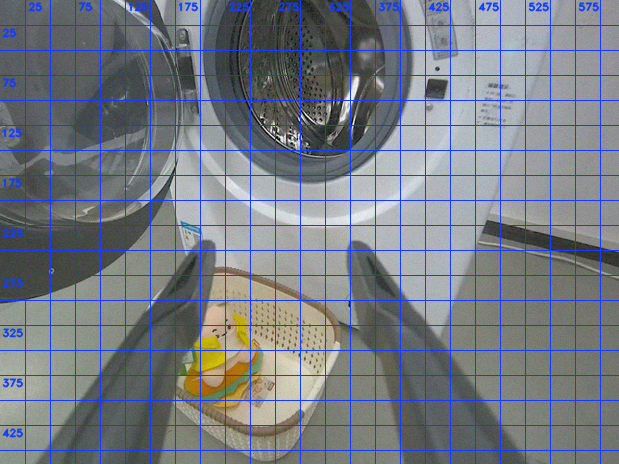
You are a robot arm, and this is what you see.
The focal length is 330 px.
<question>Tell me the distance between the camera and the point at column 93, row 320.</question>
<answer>69.3 cm</answer>
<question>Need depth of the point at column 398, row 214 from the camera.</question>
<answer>49.9 cm</answer>
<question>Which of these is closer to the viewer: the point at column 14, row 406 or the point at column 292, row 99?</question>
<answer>The point at column 14, row 406</answer>
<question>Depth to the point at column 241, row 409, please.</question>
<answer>54.4 cm</answer>
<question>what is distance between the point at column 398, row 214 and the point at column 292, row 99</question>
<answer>51.2 cm</answer>
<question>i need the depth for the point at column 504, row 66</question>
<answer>36.0 cm</answer>
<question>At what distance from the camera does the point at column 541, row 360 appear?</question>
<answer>67.3 cm</answer>
